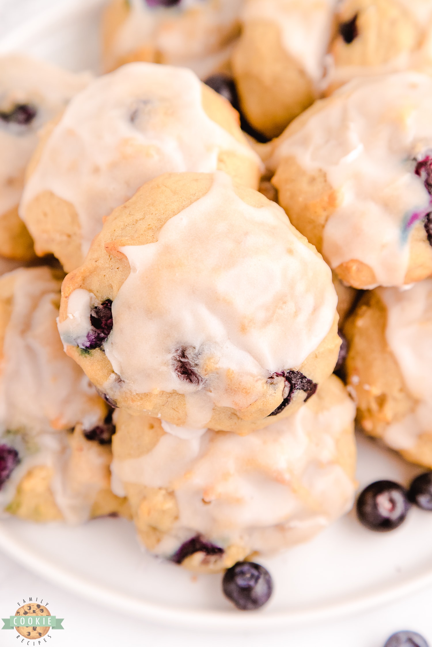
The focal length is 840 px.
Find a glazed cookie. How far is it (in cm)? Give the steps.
Pixel: (203, 307)
Opposite edges: (82, 266), (337, 354)
Size in the image = √((337 − 82)² + (354 − 266)²) = 270 px
Actual size ≈ 6.1 cm
Depth = focal length × actual size / size in the image = 840 × 6.1 / 270 = 19.0 cm
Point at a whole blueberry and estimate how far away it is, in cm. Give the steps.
Pixel: (383, 506)
Opposite edges: (361, 522), (405, 489)
Size in the image = √((405 − 361)² + (522 − 489)²) = 55 px
Actual size ≈ 1.5 cm
Depth = focal length × actual size / size in the image = 840 × 1.5 / 55 = 22.9 cm
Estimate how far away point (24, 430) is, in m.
0.225
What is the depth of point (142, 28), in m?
0.249
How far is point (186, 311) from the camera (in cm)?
18.6
